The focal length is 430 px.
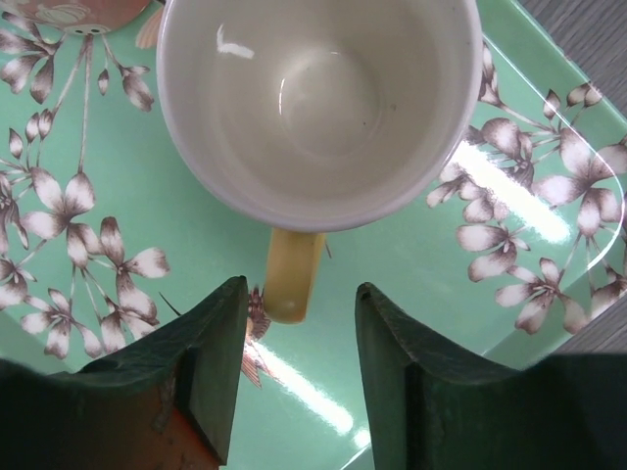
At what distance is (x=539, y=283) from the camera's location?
0.215 meters

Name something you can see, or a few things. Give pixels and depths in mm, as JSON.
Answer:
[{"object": "yellow handle", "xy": [293, 279], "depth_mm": 131}, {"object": "teal tray", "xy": [16, 295], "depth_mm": 241}, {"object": "cup", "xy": [319, 109], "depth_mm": 204}]

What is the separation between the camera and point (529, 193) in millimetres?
205

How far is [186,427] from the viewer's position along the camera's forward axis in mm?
76

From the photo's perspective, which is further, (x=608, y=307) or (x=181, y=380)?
(x=608, y=307)

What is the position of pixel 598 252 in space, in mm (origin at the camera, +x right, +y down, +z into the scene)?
(140, 8, 209)

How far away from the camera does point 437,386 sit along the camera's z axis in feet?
0.205

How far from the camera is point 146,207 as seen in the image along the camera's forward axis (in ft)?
0.731

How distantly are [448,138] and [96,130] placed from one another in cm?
18.4

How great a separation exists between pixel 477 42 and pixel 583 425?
9.0 cm

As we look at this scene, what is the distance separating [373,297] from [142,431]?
0.083 meters

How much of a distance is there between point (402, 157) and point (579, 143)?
0.421ft

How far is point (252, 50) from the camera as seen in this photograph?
145 millimetres

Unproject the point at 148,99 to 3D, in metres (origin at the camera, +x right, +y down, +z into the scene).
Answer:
(-0.082, -0.068, 0.210)

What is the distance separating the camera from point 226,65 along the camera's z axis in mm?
130

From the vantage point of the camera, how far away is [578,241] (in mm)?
208

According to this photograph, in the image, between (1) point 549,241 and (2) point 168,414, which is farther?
(1) point 549,241

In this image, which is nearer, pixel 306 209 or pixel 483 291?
pixel 306 209
